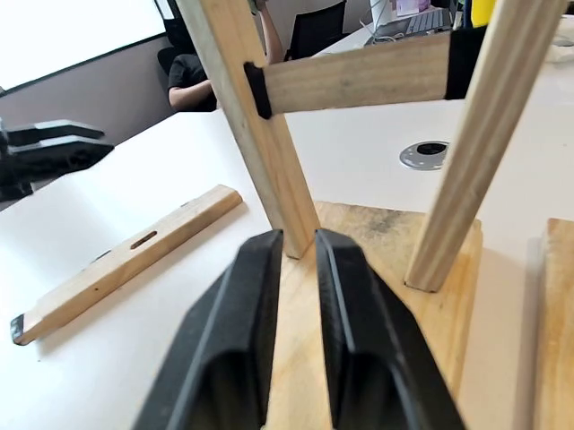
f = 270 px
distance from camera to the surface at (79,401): 18.6 cm.
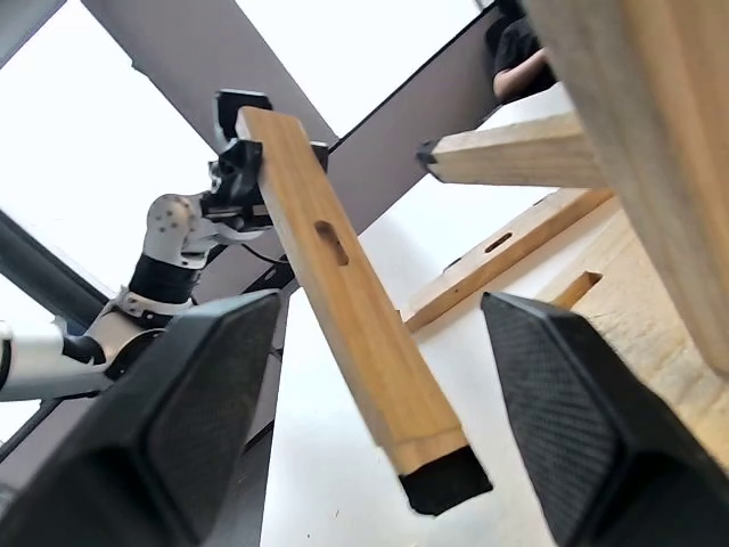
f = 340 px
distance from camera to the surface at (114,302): 37.6 cm.
